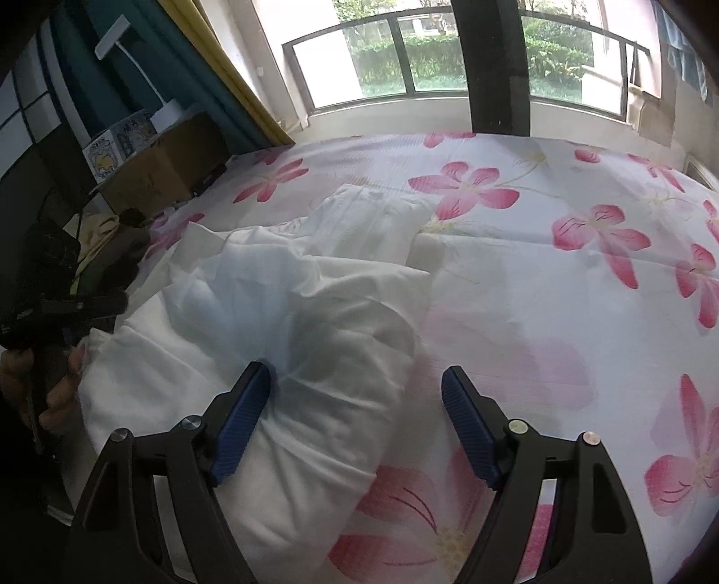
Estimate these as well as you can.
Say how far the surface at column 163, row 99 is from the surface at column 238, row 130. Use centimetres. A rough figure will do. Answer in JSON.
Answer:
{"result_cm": 25}
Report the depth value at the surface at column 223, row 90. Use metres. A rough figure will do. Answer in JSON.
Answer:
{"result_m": 0.31}
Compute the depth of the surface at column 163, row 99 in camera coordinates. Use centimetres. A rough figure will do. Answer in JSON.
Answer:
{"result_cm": 37}
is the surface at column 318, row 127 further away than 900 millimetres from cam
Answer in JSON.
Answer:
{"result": true}
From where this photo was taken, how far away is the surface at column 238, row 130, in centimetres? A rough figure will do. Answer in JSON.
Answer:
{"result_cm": 39}
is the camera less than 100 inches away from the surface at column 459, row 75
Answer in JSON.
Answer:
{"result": true}
